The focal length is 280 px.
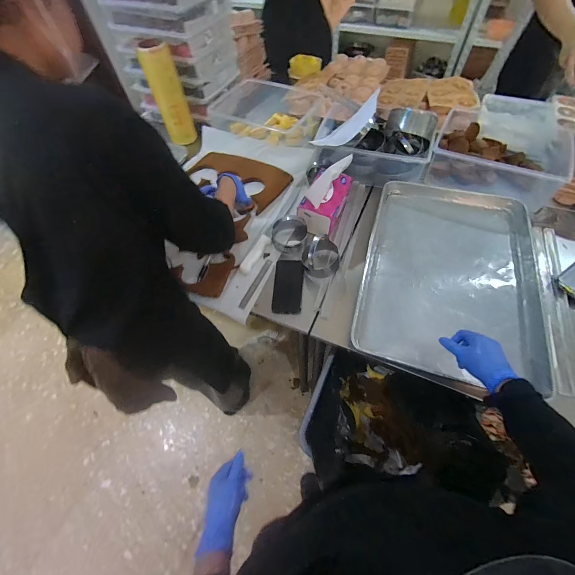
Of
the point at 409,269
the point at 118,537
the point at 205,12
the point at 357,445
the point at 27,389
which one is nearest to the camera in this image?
the point at 357,445

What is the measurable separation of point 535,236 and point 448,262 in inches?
9.92

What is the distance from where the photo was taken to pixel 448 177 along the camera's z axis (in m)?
0.934

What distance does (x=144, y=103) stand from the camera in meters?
1.115

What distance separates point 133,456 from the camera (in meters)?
1.157

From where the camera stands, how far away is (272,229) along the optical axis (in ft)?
2.677

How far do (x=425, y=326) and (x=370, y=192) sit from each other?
485 mm

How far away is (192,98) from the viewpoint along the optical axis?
102.1 cm

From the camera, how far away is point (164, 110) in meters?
1.021

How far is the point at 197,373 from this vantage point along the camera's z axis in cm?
82.0

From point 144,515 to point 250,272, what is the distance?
3.285 feet

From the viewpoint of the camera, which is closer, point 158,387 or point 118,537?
point 158,387

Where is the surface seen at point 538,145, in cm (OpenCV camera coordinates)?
(88.0, -49.7, 99.0)

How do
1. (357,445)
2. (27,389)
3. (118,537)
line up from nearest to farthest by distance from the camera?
(357,445)
(118,537)
(27,389)

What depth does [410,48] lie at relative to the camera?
2.109 metres

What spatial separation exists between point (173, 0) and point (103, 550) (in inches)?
70.74

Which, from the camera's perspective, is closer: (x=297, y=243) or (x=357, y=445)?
(x=357, y=445)

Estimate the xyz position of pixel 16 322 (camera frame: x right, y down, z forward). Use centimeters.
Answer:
(-138.0, 17.9, 143.8)

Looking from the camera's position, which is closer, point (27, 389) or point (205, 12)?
point (205, 12)

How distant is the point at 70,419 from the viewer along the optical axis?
3.897 ft

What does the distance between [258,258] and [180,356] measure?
0.336 metres

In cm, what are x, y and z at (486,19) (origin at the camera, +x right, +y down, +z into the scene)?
(117.5, -158.1, 166.5)

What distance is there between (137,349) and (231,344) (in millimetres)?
701
